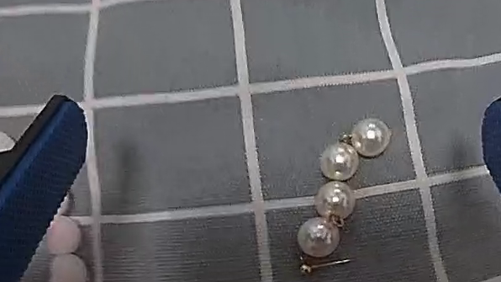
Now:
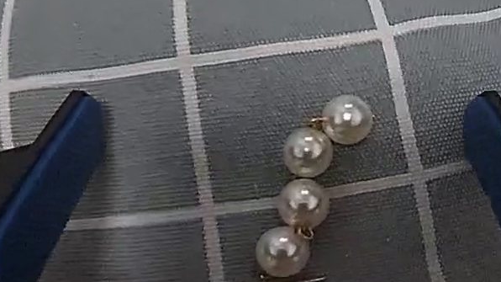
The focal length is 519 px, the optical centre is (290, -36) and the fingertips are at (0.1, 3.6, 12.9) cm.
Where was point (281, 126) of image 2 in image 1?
[318, 140]
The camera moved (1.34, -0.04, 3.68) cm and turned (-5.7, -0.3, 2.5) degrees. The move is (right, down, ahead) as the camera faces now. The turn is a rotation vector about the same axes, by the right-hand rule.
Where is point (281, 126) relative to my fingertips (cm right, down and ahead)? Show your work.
Same point in image 1: (318, 140)
Lens distortion: small
Without the rotation = (318, 140) rotated by (5.7, 0.3, -2.5) degrees = (326, 83)
Disparity in x = 326 - 281 = 45 px
Pixels from centre = 326 - 290 = 36 px
Depth = (focal length * move right - pixels from centre * move ahead) / disparity = (519 * 1.34 - 36 * 3.68) / 45 = (695.46 - 132.48) / 45 = 562.98 / 45 = 12.5 cm
Right of the camera = (x - centre x) * depth / focal length = (281 - 290) * 12.5 / 519 = -0.2 cm
Down from the camera = (y - centre y) * depth / focal length = (126 - (-36)) * 12.5 / 519 = 3.9 cm
From the fingertips = (right, down, depth) - fingertips = (-0.2, 3.9, 12.5) - (0.1, 3.6, 12.9) = (-0.3, 0.3, -0.4) cm
If I closed now, would that point be between the fingertips? yes
